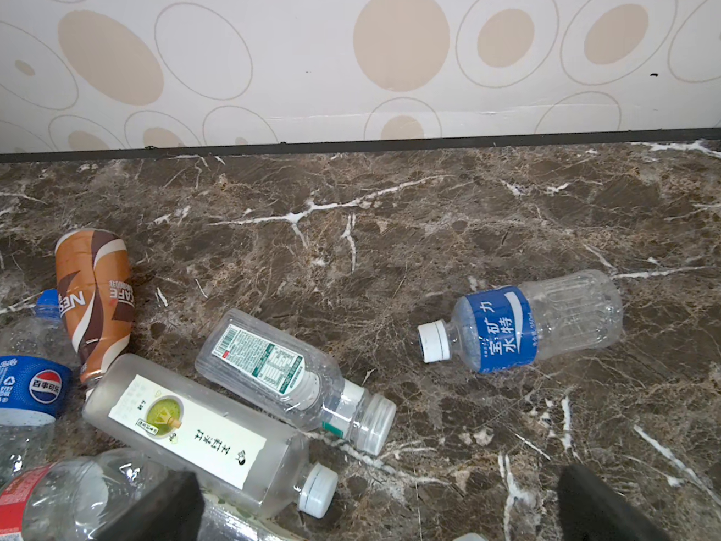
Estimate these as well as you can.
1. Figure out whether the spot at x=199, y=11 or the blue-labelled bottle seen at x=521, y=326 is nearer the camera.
The blue-labelled bottle seen at x=521, y=326.
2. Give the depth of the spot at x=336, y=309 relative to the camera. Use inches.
14.7 inches.
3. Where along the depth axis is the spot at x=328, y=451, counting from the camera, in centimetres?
31.5 centimetres.
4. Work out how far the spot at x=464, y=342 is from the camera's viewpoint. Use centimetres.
29.3 centimetres.
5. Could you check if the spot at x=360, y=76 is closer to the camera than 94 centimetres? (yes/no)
Yes.
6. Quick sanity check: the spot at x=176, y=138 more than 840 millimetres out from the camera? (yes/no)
No.
